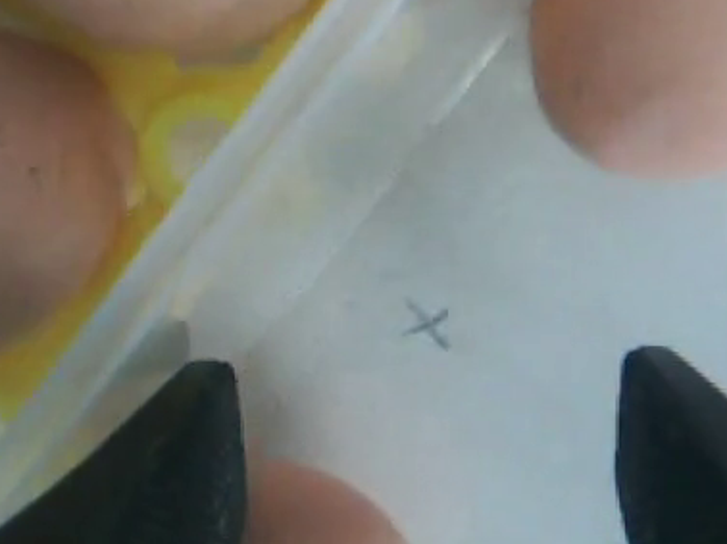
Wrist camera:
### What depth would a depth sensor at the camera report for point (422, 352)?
16.3 centimetres.

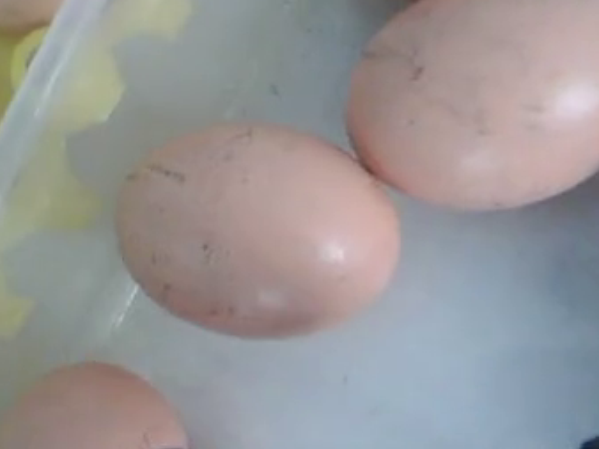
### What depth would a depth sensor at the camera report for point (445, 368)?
18.7 centimetres.

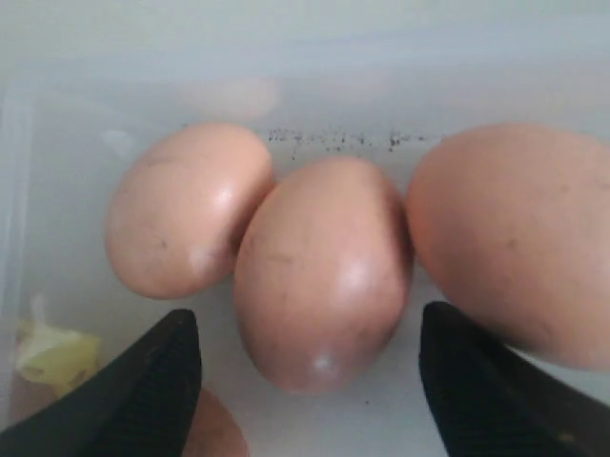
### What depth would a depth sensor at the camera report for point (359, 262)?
9.8 centimetres.

